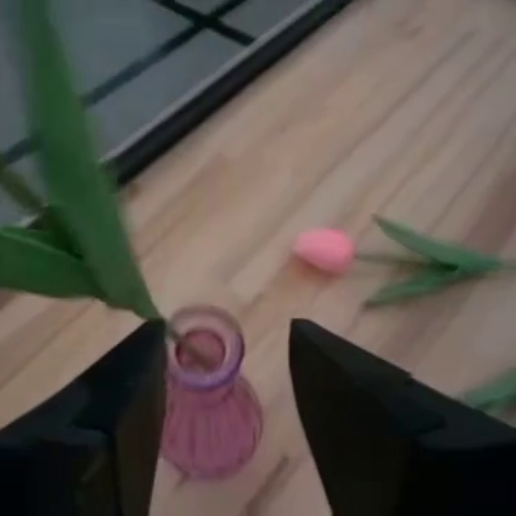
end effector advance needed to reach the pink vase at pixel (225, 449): 5 in
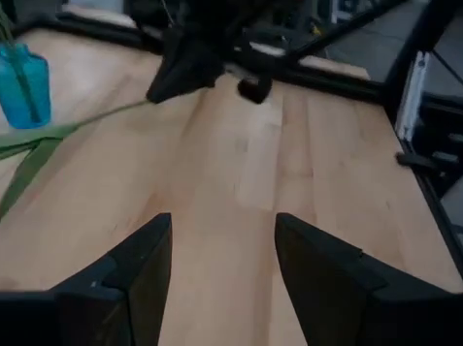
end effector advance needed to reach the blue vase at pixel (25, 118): 12 in
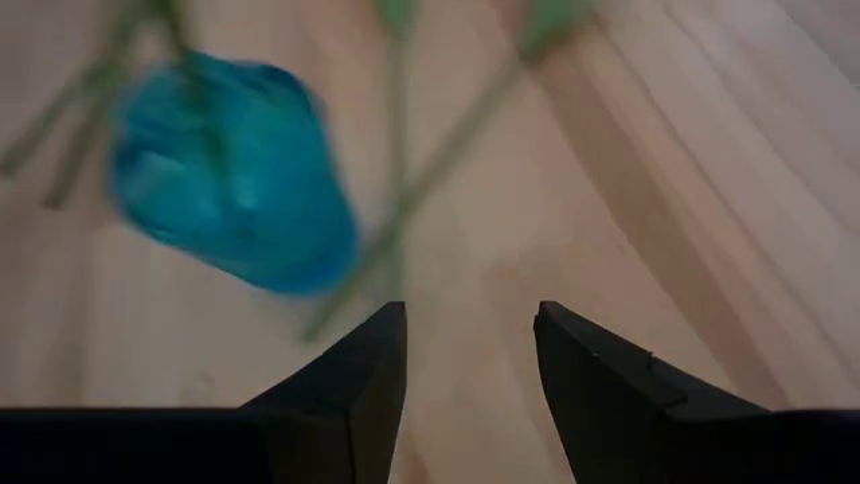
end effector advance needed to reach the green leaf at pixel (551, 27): 7 in
